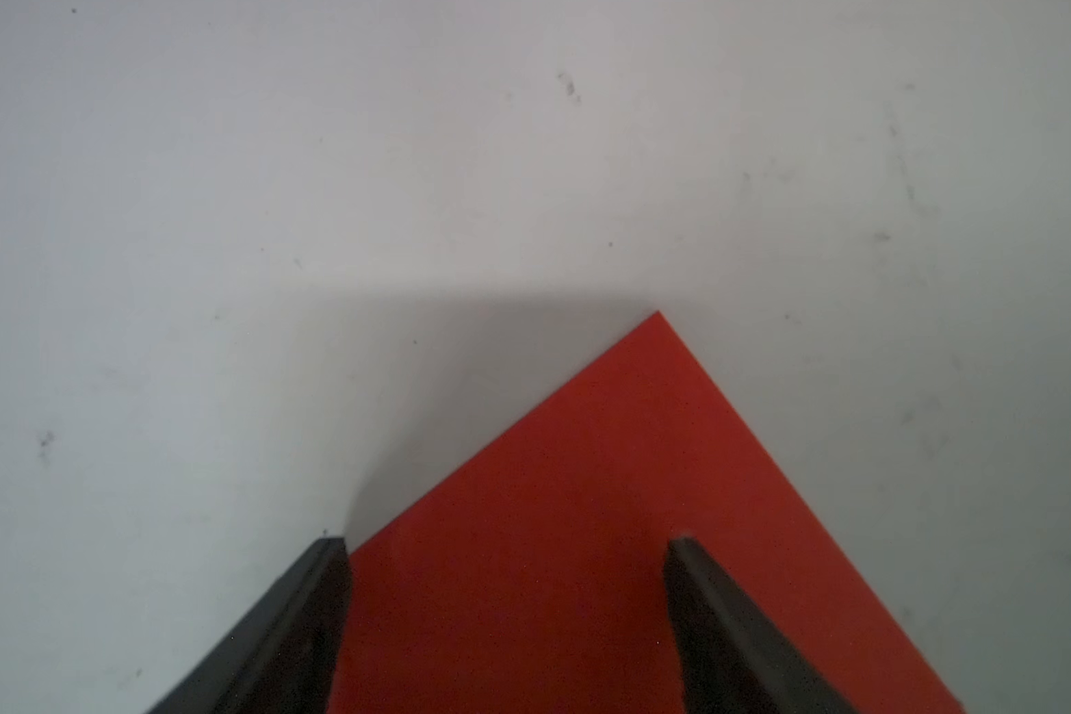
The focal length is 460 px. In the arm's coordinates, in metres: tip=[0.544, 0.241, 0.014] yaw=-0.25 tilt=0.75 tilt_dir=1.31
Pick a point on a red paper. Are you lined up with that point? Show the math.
Red paper: pixel (506, 613)
Where the gripper would land, going straight down: (505, 560)
Error right in the picture: about 0.000 m
Error up in the picture: about -0.009 m
Picture right, in the arm's axes = (cos(yaw), sin(yaw)) = (cos(-0.25), sin(-0.25)) = (0.969, -0.247)
Picture up, in the arm's axes = (-sin(yaw), cos(yaw)) = (0.247, 0.969)
Move = error right * picture right + error up * picture up = 0.000 * (0.969, -0.247) + (-0.009) * (0.247, 0.969) = (-0.002, -0.009) m
Goal = tip + move = (0.544, 0.241) + (-0.002, -0.009) = (0.542, 0.232) m
Distance to move = sqrt((-0.002)^2 + (-0.009)^2) = 0.009 m
Lined up (within 0.02 m)? 0.009 < 0.02, so yes
